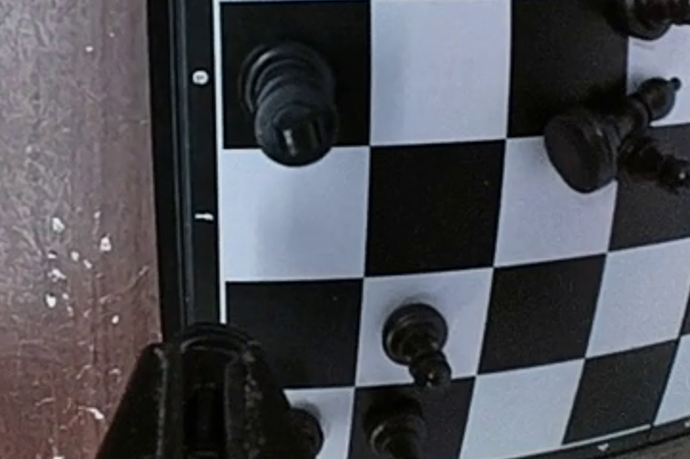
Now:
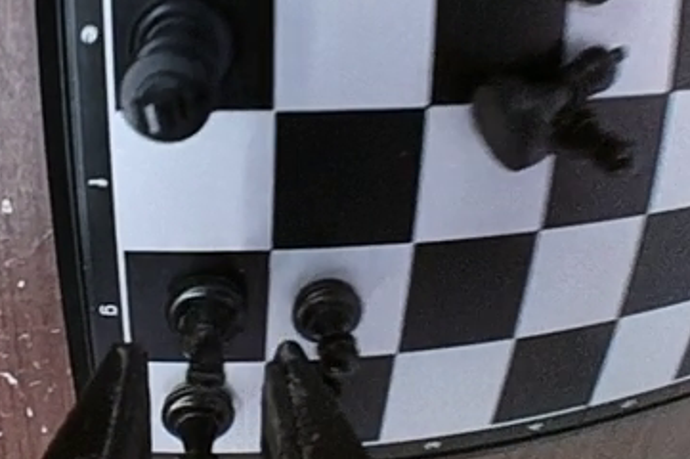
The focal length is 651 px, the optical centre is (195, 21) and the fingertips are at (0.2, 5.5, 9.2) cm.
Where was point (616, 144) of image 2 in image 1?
[676, 165]
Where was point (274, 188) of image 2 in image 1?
[367, 218]
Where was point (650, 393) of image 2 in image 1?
out of view
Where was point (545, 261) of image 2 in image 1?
[612, 281]
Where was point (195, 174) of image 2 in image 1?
[296, 208]
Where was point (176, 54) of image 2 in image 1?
[304, 87]
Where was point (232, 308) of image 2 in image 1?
[325, 335]
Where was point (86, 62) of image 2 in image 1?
[197, 103]
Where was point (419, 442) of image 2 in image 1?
out of view
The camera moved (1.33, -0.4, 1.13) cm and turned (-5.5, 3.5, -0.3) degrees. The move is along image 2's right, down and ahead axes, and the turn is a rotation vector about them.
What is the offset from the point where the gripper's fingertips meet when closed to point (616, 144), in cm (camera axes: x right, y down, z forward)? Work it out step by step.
In image 1: (676, 165)
Lens distortion: too large to triangulate
Depth by eye ≈ 11.0 cm
Right of the camera ≈ 8.4 cm
Down from the camera ≈ 2.5 cm
From the fingertips = (right, down, depth) − fingertips = (8.4, 2.5, 11.0) − (0.2, 5.5, 9.2) = (8.2, -3.0, 1.8) cm
Between the fingers? no
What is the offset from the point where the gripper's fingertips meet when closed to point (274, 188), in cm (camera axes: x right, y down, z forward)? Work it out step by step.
In image 1: (367, 218)
Lens distortion: too large to triangulate
Depth by eye ≈ 12.9 cm
Right of the camera = (x − centre x) × depth / focal length = (274 − 195) × 12.9 / 651 = 1.6 cm
Down from the camera = (y − centre y) × depth / focal length = (188 − 21) × 12.9 / 651 = 3.3 cm
From the fingertips = (right, down, depth) − fingertips = (1.6, 3.3, 12.9) − (0.2, 5.5, 9.2) = (1.4, -2.2, 3.7) cm
Between the fingers? no
